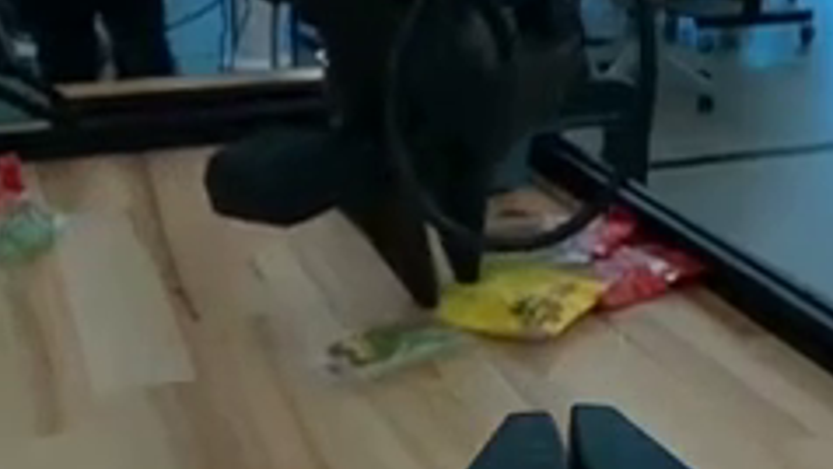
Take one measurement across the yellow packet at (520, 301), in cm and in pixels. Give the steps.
Actual size ≈ 7.1 cm
Edge pixels: (442, 301), (596, 301)
Size in the image = 596 - 442 = 154 px
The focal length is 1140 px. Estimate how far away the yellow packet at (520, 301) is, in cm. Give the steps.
Distance from the camera = focal length · actual size / size in the image = 1140 · 7.1 / 154 = 52.6 cm
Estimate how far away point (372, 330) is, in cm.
50.4
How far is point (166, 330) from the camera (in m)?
0.504
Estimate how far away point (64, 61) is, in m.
1.015
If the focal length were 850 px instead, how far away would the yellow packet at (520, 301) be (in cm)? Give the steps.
Distance from the camera = focal length · actual size / size in the image = 850 · 7.1 / 154 = 39.2 cm
